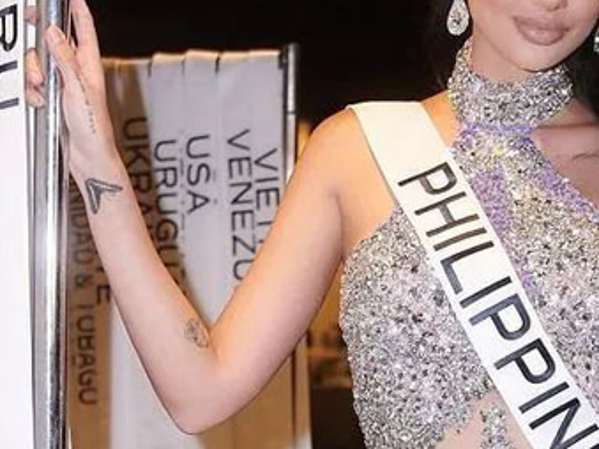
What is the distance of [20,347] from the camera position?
6.02 feet

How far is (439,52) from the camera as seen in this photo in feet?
7.10

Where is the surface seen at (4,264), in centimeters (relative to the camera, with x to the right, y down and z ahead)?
(-29, 4, 186)

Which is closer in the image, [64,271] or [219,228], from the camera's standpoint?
[64,271]

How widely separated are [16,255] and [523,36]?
55 cm

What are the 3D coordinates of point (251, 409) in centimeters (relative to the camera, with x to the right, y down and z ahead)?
(-10, 39, 401)

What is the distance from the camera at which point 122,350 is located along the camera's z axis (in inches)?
162

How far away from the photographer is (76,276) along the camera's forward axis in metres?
4.10

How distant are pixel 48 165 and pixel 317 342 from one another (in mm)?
12419

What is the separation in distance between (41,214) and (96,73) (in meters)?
0.15

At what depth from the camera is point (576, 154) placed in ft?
6.65

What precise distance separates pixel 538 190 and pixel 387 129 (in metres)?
0.17

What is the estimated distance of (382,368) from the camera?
6.31 feet

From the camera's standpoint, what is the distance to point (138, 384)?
412 cm

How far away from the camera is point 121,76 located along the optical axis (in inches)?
163

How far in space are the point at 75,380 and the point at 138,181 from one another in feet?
1.49

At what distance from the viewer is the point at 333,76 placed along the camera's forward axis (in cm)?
1263

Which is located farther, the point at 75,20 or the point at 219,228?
the point at 219,228

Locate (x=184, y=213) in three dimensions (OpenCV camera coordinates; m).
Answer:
(-0.24, -0.02, 4.04)

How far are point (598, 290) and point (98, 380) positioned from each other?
2357 millimetres
